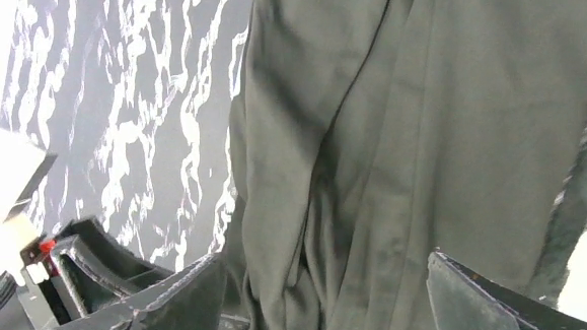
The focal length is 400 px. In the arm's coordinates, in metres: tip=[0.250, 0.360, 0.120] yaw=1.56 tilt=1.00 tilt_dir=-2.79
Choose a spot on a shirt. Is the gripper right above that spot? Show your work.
Shirt: at (406, 167)
Going straight down, the gripper lands at: (411, 247)
Gap right in the picture ≈ -0.003 m
Gap up in the picture ≈ 0.049 m
Picture right, in the arm's axes = (cos(yaw), sin(yaw)) = (cos(1.56), sin(1.56)) = (0.011, 1.000)
Picture up, in the arm's axes = (-sin(yaw), cos(yaw)) = (-1.000, 0.011)
Move = gap right · picture right + gap up · picture up = -0.003 · (0.011, 1.000) + 0.049 · (-1.000, 0.011) = (-0.049, -0.002) m
Target = tip + move = (0.250, 0.360) + (-0.049, -0.002) = (0.201, 0.358) m
Distance to move = √((-0.049)² + (-0.002)²) = 0.049 m
Lined up (within 0.02 m)? 0.049 ≥ 0.02, so no
